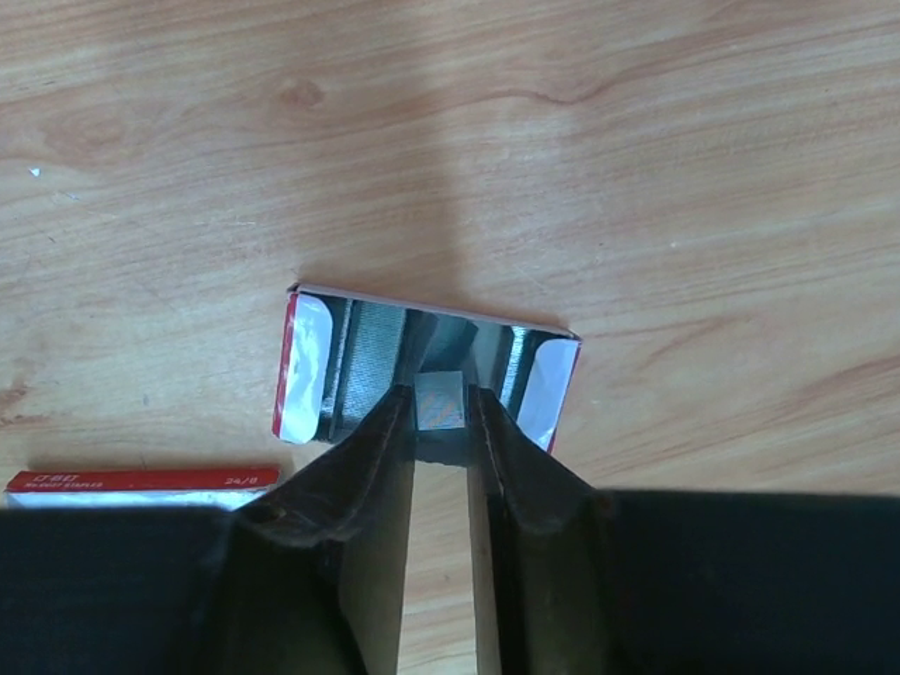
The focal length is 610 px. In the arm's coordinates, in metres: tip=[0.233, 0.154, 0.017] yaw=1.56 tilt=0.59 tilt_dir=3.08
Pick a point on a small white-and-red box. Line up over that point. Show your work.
Small white-and-red box: at (224, 488)
Spot straight below the gripper: (437, 401)
Gap right in the picture: about -0.054 m
Gap up in the picture: about -0.022 m
Picture right, in the arm's axes = (cos(yaw), sin(yaw)) = (cos(1.56), sin(1.56)) = (0.011, 1.000)
Picture up, in the arm's axes = (-sin(yaw), cos(yaw)) = (-1.000, 0.011)
Move = gap right * picture right + gap up * picture up = -0.054 * (0.011, 1.000) + (-0.022) * (-1.000, 0.011) = (0.021, -0.054) m
New position = tip + move = (0.233, 0.154) + (0.021, -0.054) = (0.254, 0.100) m
Distance to move = sqrt(0.021^2 + (-0.054)^2) = 0.058 m
Lined up before moving (within 0.02 m)? 0.058 >= 0.02, so no
